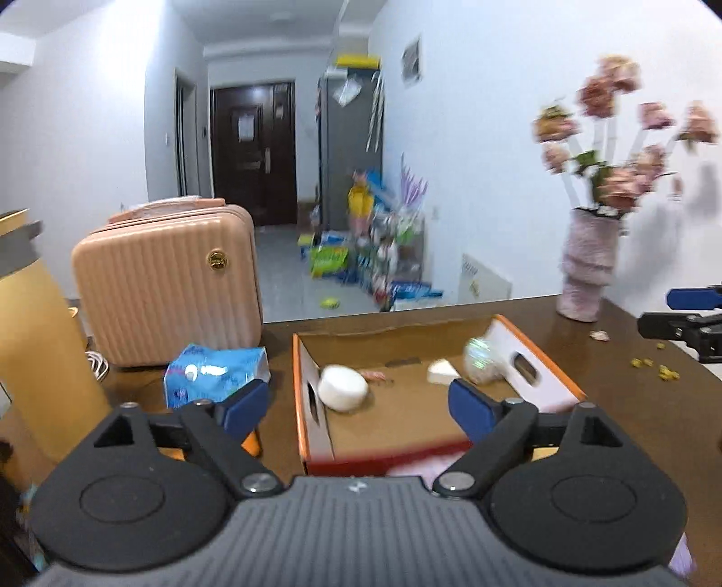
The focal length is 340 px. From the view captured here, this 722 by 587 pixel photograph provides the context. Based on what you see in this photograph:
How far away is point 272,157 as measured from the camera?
415.8cm

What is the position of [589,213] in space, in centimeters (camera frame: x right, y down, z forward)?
(46.9, -18.1, 55.7)

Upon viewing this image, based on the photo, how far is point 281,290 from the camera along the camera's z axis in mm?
2684

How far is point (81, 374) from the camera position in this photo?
1.013 feet

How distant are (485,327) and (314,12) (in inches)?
148.52

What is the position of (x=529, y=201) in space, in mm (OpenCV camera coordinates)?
(623, -369, 1087)

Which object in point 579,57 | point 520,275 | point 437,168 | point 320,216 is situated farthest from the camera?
point 320,216

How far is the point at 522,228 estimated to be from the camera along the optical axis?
115.4 cm

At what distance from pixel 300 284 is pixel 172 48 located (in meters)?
2.65

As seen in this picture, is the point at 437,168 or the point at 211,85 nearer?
the point at 437,168

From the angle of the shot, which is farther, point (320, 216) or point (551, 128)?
point (320, 216)

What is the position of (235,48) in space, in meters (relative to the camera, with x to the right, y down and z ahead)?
(-1.586, -3.221, 3.192)

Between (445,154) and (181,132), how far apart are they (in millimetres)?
2879

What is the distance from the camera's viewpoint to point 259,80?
3.64 metres

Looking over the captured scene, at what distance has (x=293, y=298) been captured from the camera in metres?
2.54

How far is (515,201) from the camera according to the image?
46.31 inches

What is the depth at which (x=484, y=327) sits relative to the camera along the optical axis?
0.53 m

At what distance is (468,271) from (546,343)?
1.05 m

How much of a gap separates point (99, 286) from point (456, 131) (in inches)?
65.63

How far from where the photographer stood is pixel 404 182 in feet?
7.74

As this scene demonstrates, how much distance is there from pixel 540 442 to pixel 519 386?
1.339 ft

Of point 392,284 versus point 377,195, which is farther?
point 377,195

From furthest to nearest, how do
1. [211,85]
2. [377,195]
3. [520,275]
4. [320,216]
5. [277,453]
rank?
[211,85] → [320,216] → [377,195] → [520,275] → [277,453]
